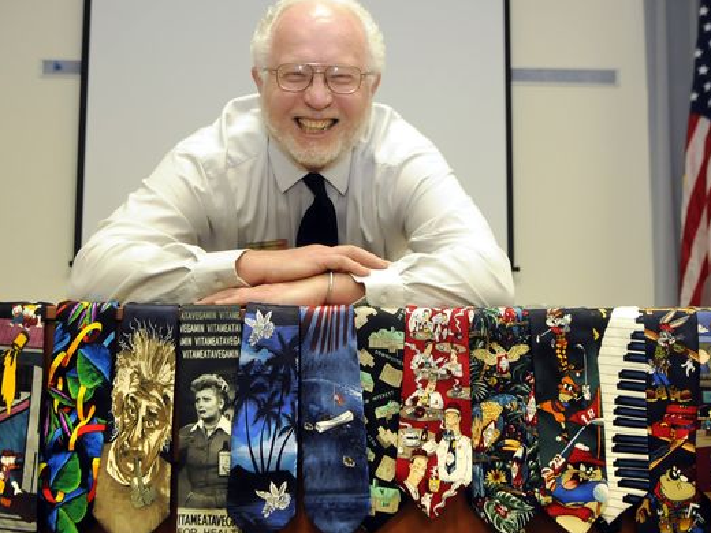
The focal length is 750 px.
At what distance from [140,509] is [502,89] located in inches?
102

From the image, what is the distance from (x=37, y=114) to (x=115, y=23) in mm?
490

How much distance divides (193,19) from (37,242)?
1108mm

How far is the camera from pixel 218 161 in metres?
1.55

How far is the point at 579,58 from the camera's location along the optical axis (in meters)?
3.15

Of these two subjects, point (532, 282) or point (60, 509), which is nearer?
point (60, 509)

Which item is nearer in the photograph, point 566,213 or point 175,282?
point 175,282

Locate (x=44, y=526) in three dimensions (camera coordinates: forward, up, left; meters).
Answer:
(0.83, -0.29, 0.35)

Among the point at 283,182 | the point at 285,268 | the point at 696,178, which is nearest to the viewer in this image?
the point at 285,268

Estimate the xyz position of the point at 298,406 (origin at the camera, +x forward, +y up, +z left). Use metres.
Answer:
(0.86, -0.16, 0.06)

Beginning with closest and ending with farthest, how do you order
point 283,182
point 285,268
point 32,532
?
1. point 32,532
2. point 285,268
3. point 283,182

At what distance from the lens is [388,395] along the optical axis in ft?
2.81

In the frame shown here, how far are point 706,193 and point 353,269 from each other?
2.29 m

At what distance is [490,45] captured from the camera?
3092mm

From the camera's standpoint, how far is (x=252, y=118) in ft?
5.44

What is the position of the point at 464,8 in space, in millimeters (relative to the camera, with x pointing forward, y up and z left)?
(3098, 1048, -442)

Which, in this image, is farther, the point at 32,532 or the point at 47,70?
the point at 47,70

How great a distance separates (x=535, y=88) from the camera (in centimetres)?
312

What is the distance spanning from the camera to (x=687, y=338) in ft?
2.86

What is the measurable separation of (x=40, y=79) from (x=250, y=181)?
78.0 inches

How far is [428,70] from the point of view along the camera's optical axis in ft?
10.1

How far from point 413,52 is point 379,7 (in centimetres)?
23

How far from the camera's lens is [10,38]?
313 centimetres
